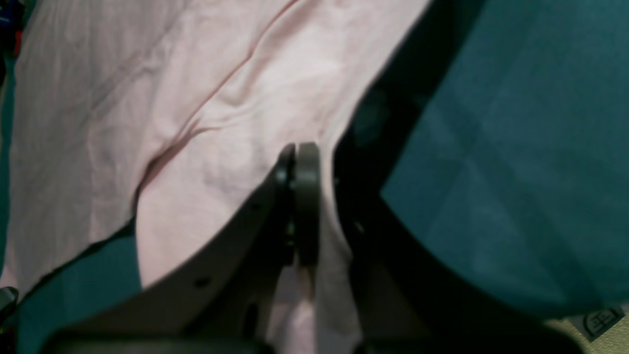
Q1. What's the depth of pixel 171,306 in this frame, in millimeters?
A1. 50 millimeters

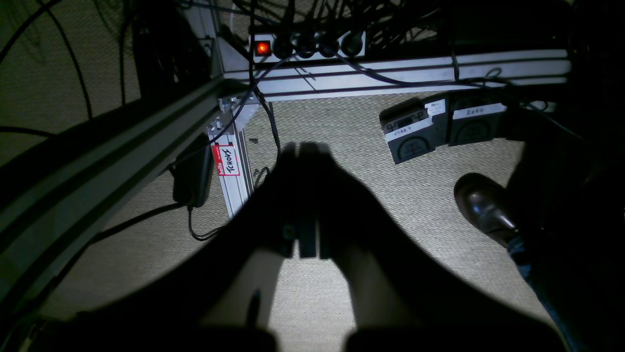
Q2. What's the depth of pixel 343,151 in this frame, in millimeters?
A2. 673 millimeters

